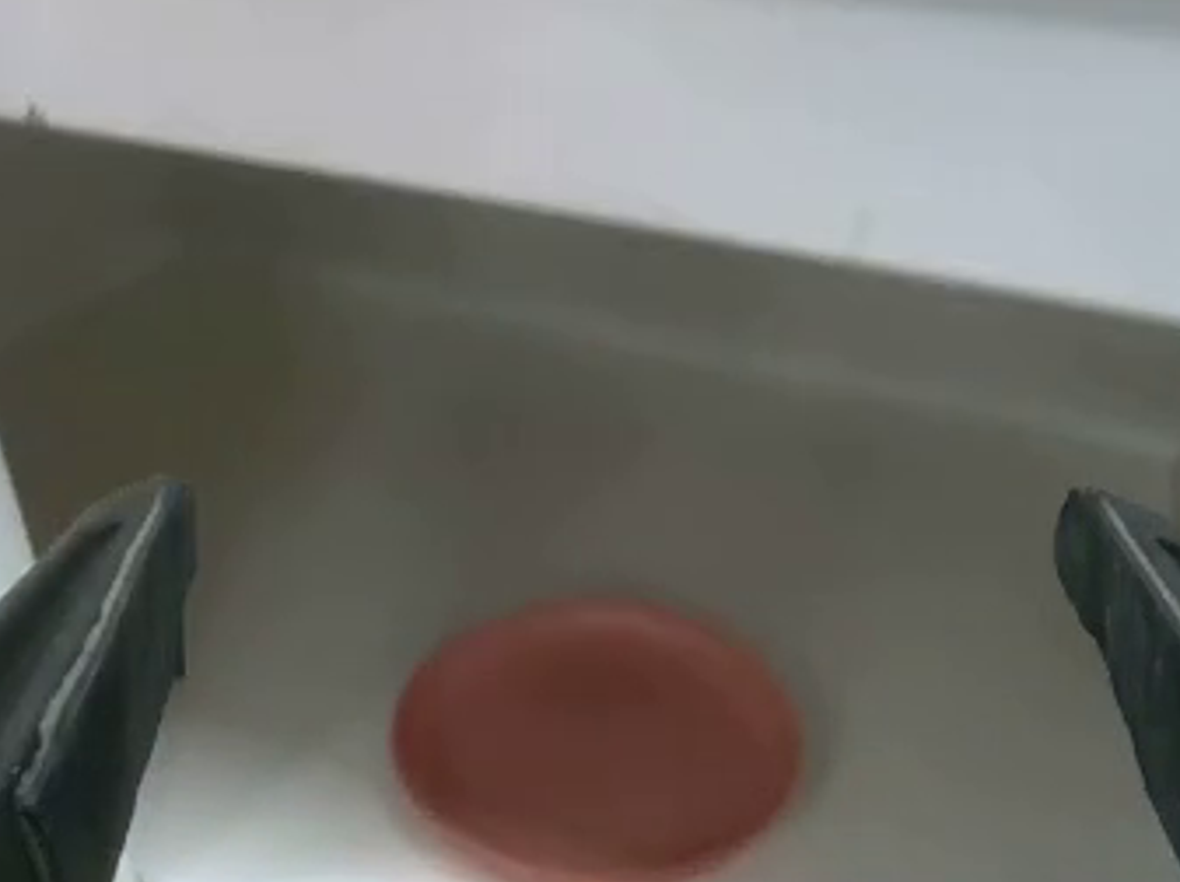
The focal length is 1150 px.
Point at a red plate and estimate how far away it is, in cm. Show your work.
Location: (597, 743)
Edges: (390, 750), (803, 750)
Size in the image = 803 - 390 = 413 px
Actual size ≈ 16.9 cm
Depth = focal length · actual size / size in the image = 1150 · 16.9 / 413 = 47.1 cm
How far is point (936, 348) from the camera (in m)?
0.691
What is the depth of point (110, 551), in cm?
11.1
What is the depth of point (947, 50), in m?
0.156
